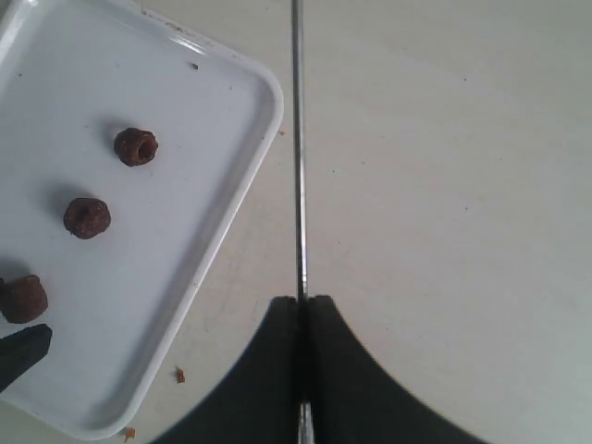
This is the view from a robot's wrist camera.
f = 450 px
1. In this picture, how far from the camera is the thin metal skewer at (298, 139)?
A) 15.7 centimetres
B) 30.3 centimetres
B
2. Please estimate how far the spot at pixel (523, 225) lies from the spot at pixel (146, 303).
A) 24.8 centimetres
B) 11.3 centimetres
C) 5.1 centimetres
A
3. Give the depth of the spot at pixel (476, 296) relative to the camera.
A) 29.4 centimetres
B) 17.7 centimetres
A
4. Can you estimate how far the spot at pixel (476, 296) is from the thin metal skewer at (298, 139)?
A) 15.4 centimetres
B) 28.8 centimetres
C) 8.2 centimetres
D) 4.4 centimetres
A
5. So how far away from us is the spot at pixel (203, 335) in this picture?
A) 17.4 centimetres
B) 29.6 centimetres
B
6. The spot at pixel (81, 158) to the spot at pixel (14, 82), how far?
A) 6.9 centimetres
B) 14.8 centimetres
A
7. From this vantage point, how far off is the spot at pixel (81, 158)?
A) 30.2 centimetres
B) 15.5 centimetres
A
